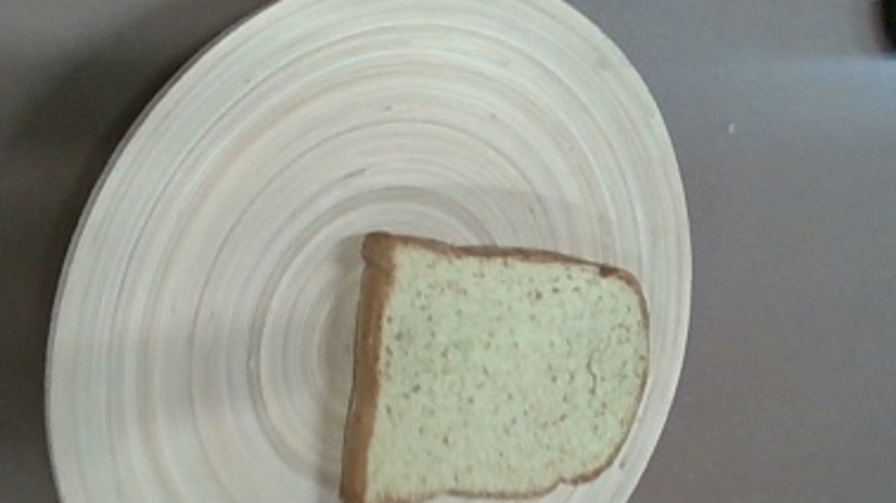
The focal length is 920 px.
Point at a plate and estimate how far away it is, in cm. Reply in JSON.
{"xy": [420, 98], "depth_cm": 35.4}
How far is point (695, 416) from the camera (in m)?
0.542
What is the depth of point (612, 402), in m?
0.424
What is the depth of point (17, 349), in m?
0.321
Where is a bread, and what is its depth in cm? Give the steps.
Location: (498, 359)
Opposite edges: (487, 497), (511, 249)
Apparent span = √((511 − 487)² + (497 − 249)²) = 249 px
True span ≈ 11.0 cm
Distance from the camera = focal length × true span / apparent span = 920 × 11.0 / 249 = 40.6 cm
